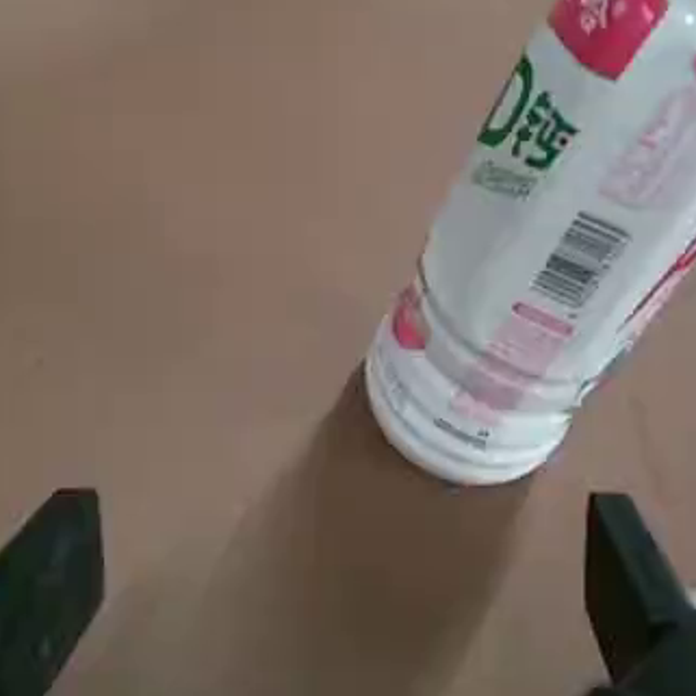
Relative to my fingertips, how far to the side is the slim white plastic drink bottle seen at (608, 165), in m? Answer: 0.054 m right to line up with the slim white plastic drink bottle seen at (608, 165).
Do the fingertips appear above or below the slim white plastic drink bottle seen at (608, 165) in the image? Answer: The fingertips appear below the slim white plastic drink bottle seen at (608, 165) in the image.
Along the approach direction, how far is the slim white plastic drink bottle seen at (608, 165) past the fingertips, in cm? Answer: Roughly 3.5 cm.
